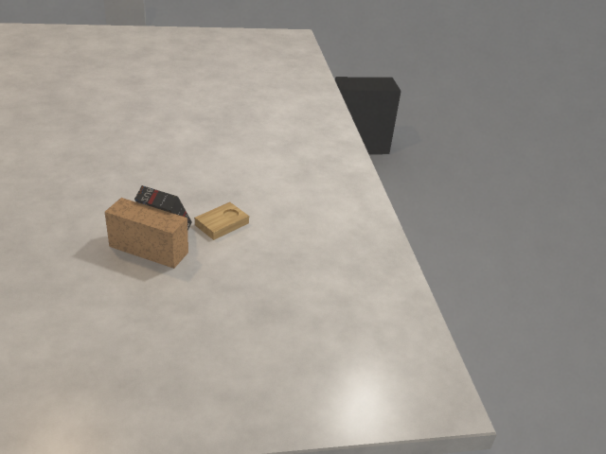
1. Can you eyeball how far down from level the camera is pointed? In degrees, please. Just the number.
37
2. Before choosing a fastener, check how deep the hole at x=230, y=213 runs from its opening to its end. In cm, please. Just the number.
0.4
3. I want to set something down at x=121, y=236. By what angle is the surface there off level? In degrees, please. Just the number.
90
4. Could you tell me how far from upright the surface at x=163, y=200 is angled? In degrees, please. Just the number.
62
